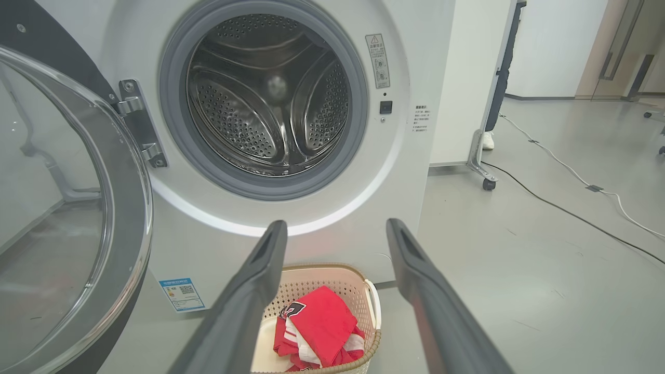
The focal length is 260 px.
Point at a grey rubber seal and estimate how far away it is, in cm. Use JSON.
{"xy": [252, 186], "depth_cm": 48.6}
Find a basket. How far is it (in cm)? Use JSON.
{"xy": [303, 278], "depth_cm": 57.2}
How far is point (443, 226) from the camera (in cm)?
103.3
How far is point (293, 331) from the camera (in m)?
0.462
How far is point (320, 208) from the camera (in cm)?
52.9
